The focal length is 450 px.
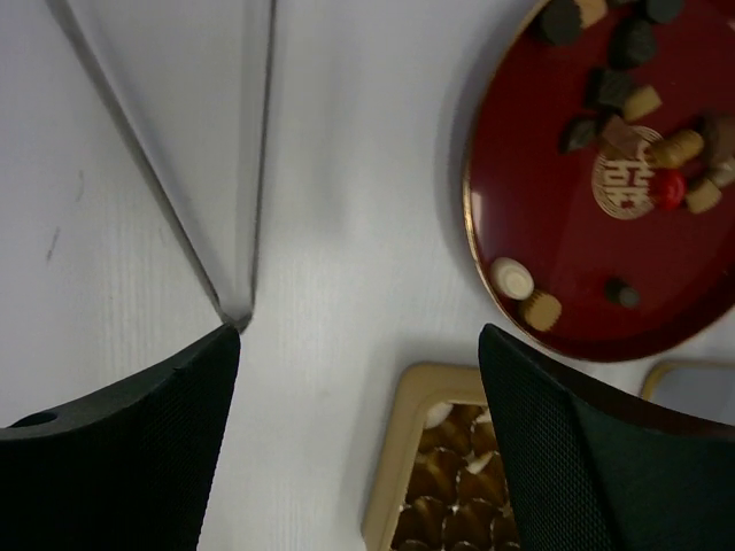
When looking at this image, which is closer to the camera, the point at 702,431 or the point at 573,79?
the point at 702,431

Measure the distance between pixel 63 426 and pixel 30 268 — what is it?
0.898 feet

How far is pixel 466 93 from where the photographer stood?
309 millimetres

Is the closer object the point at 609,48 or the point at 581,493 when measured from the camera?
the point at 581,493

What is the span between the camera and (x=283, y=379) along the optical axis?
13.31 inches

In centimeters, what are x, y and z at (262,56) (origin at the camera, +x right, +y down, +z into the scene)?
(-6.5, -13.6, 27.6)

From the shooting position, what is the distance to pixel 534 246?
0.35 meters

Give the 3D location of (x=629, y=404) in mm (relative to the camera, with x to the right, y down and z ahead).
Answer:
(48, 23, 81)

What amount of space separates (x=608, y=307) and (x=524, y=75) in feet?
0.66

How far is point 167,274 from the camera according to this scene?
0.30m

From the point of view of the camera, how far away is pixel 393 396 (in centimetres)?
36.2

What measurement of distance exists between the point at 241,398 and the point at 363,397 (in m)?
0.09

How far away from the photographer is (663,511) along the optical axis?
0.06 meters

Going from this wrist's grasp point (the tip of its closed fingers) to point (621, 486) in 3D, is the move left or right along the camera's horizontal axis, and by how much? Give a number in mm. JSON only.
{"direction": "right", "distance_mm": 40}

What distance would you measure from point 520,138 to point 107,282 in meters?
0.30

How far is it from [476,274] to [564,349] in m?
0.10

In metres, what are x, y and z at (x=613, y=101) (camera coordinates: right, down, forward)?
(0.172, -0.124, 0.314)

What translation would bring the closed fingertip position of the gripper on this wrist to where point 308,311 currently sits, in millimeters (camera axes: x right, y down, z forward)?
(-40, 6, 178)

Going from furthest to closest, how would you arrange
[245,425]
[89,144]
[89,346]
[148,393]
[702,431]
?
[245,425], [89,346], [89,144], [148,393], [702,431]

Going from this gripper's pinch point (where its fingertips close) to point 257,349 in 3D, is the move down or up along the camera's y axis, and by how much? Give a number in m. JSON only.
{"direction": "down", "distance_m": 0.034}

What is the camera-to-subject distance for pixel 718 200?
372 mm

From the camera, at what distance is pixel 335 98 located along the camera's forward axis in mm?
292

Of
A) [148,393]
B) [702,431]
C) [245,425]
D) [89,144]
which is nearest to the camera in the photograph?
[702,431]

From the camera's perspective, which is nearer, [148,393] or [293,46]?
[148,393]

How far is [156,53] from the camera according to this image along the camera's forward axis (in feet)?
0.87

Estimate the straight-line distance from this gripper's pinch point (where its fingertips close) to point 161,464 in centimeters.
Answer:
7.5

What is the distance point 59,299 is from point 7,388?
0.07m
